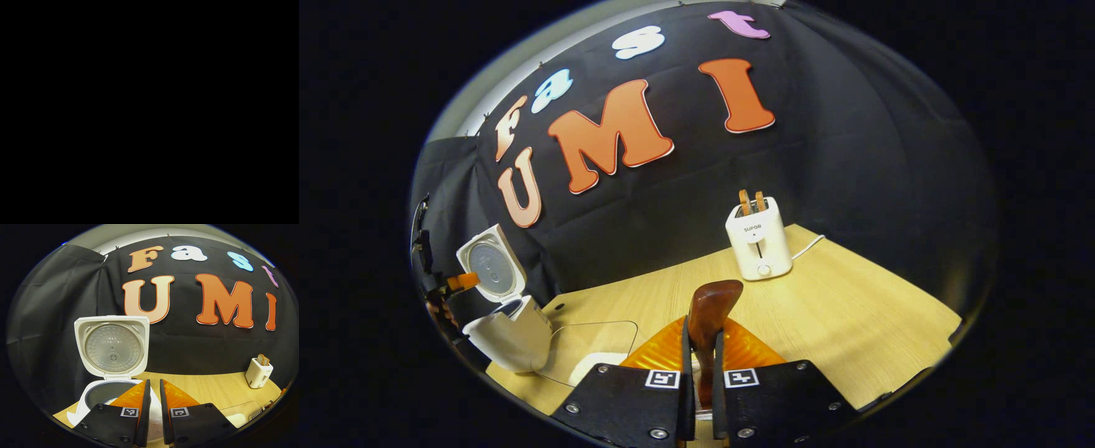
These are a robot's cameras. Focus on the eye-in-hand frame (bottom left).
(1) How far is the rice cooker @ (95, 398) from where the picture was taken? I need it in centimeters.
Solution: 24.9cm
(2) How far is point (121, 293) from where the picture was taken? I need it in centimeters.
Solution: 64.9cm
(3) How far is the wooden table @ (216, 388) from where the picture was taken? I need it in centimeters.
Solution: 39.5cm
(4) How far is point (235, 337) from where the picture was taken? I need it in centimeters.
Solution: 40.4cm
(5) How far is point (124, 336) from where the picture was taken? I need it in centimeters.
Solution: 31.2cm
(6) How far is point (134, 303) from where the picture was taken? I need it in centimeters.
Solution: 58.3cm
